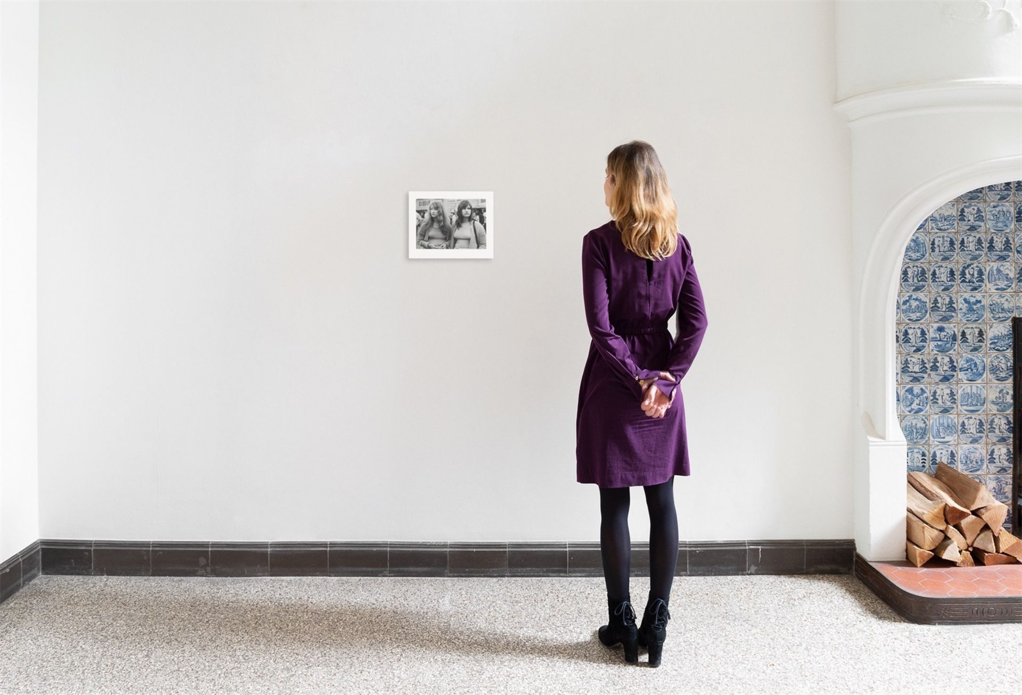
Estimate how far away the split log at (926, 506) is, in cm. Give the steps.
Endpoints: (908, 482), (943, 530)
Real size ≈ 26.4 cm
Size in pixels = √((943 − 908)² + (530 − 482)²) = 59 px
Focal length ≈ 690 px
Depth = focal length × real size / size in pixels = 690 × 26.4 / 59 = 308.7 cm
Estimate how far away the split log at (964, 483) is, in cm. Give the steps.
Endpoints: (936, 469), (992, 503)
Real size ≈ 30.5 cm
Size in pixels = √((992 − 936)² + (503 − 469)²) = 66 px
Depth = focal length × real size / size in pixels = 690 × 30.5 / 66 = 318.9 cm
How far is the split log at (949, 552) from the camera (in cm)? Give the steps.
Endpoints: (933, 550), (961, 550)
Real size ≈ 11.9 cm
Size in pixels = 961 − 933 = 28 px
Depth = focal length × real size / size in pixels = 690 × 11.9 / 28 = 293.2 cm
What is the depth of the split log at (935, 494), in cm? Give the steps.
Endpoints: (915, 471), (962, 520)
Real size ≈ 31.8 cm
Size in pixels = √((962 − 915)² + (520 − 471)²) = 68 px
Depth = focal length × real size / size in pixels = 690 × 31.8 / 68 = 322.7 cm
